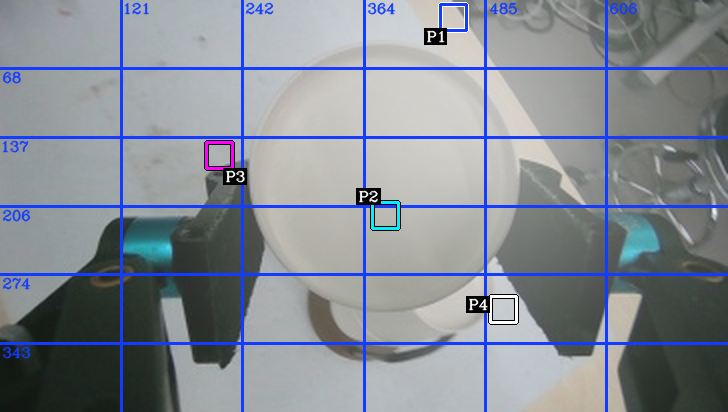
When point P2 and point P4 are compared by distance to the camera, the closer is point P2.
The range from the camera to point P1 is 0.57 m.
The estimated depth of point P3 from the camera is 0.43 m.
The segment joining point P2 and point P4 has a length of 0.39 m.
